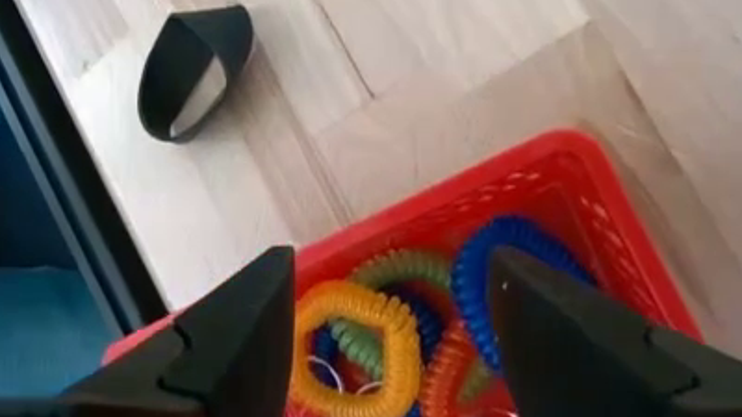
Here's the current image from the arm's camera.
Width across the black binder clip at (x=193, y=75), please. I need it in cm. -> Edge to edge, the black binder clip at (x=193, y=75) spans 3.1 centimetres.
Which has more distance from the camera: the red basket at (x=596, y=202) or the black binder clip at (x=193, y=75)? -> Between the red basket at (x=596, y=202) and the black binder clip at (x=193, y=75), the one that lies farther from the camera is the black binder clip.
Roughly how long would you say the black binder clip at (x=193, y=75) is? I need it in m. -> End to end, the black binder clip at (x=193, y=75) spans about 0.051 metres.
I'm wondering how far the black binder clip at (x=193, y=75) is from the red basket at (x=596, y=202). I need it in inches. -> The red basket at (x=596, y=202) and the black binder clip at (x=193, y=75) are 5.8 inches apart.
